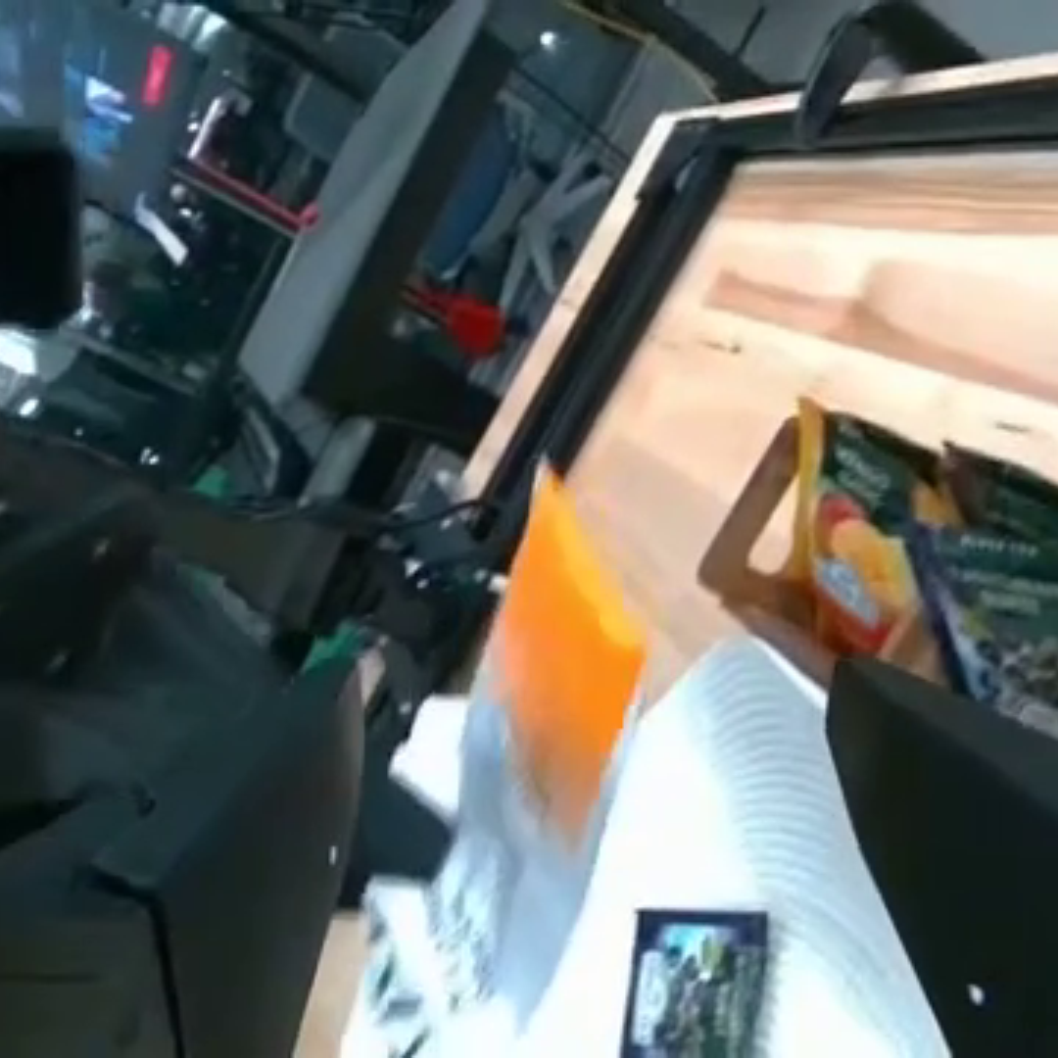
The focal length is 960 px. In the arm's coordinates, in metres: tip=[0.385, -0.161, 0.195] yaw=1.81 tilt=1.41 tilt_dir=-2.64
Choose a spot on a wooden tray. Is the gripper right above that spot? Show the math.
Wooden tray: pixel (756, 530)
Spot straight below the gripper: (607, 698)
Error right in the image: about -0.067 m (measured parallel to the ground, though from here the point appears right of the landing spot)
Error up in the image: about 0.198 m
Image right, in the arm's axes = (cos(yaw), sin(yaw)) = (cos(1.81), sin(1.81)) = (-0.237, 0.972)
Image up, in the arm's axes = (-sin(yaw), cos(yaw)) = (-0.972, -0.237)
Move = error right * image right + error up * image up = -0.067 * (-0.237, 0.972) + 0.198 * (-0.972, -0.237) = (-0.177, -0.112) m
New position = tip + move = (0.385, -0.161) + (-0.177, -0.112) = (0.208, -0.273) m
Distance to move = sqrt((-0.177)^2 + (-0.112)^2) = 0.209 m
Lined up (within 0.02 m)? 0.209 >= 0.02, so no
